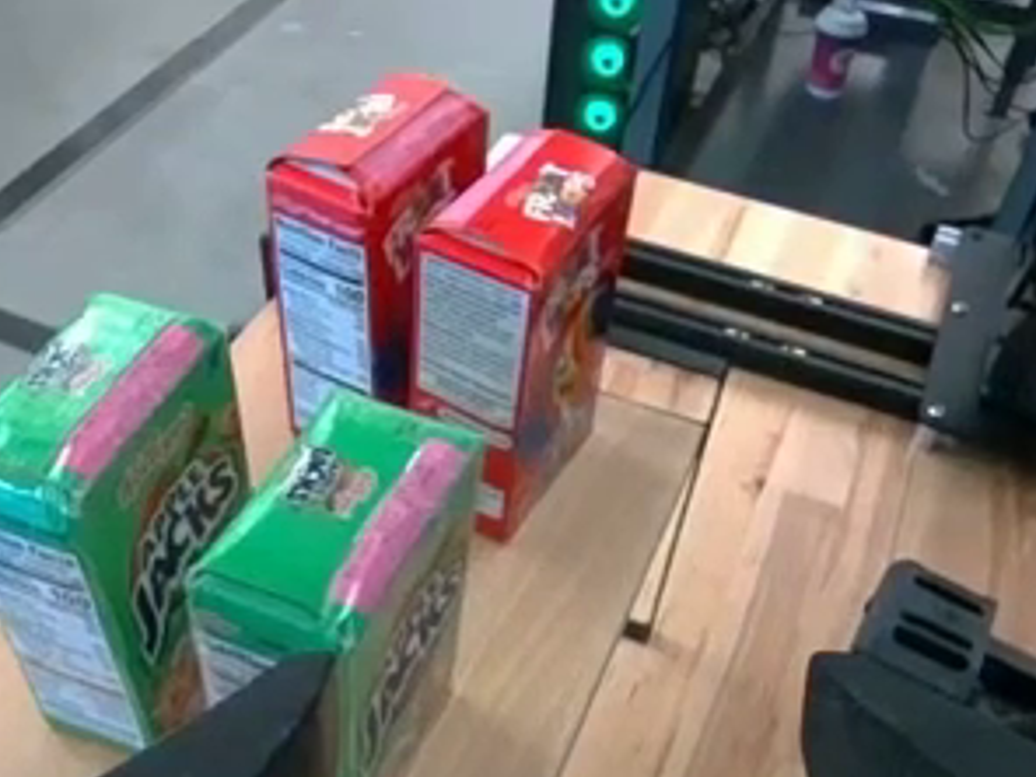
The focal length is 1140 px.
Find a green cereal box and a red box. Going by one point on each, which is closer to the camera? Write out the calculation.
Green cereal box: at (92, 470), depth ≈ 26.7 cm
Red box: at (386, 162), depth ≈ 35.4 cm
Compare the depths: 26.7 < 35.4
Closer: green cereal box
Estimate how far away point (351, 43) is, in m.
2.764
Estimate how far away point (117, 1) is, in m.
2.840
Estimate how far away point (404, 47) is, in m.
2.763
